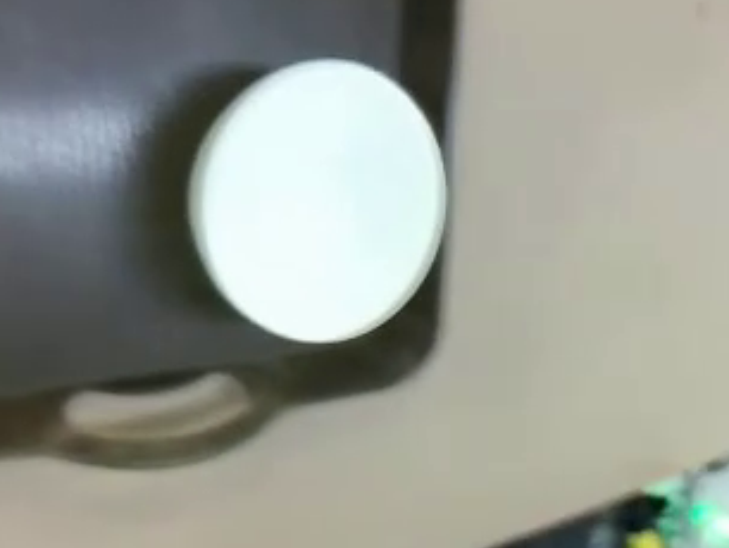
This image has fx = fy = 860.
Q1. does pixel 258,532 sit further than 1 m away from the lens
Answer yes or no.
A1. No.

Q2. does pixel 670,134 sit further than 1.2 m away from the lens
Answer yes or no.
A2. No.

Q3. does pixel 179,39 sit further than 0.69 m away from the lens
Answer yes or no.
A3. No.

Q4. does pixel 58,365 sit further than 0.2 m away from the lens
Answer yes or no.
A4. Yes.

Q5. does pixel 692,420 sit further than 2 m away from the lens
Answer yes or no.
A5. No.

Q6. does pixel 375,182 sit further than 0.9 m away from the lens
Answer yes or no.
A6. No.

